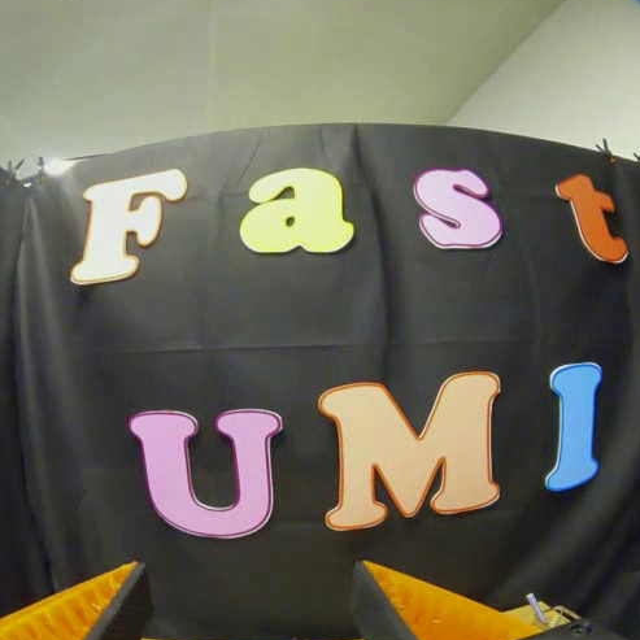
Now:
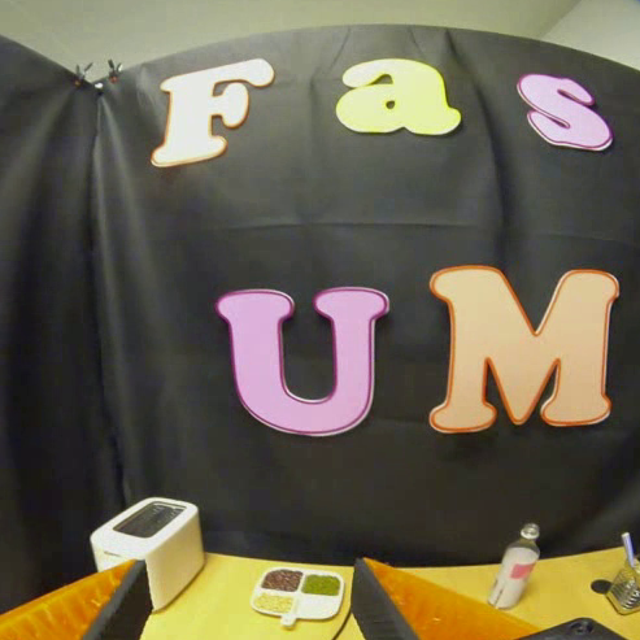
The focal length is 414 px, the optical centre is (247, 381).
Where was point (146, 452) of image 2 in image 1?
[70, 551]
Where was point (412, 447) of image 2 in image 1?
[314, 543]
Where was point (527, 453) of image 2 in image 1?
[426, 536]
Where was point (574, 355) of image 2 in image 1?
[458, 452]
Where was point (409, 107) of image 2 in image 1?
[307, 223]
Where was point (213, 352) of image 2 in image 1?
[128, 464]
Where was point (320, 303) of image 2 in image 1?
[220, 423]
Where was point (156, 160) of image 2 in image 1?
[75, 277]
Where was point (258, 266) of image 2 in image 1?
[167, 387]
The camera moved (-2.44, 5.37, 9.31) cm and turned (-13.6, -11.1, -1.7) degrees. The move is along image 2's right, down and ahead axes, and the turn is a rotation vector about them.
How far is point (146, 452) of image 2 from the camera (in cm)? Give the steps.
Same point in image 1: (70, 551)
Lens distortion: too large to triangulate
Depth ≈ 94.7 cm
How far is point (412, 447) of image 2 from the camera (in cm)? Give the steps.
Same point in image 1: (314, 543)
Lens distortion: too large to triangulate
Depth ≈ 74.4 cm
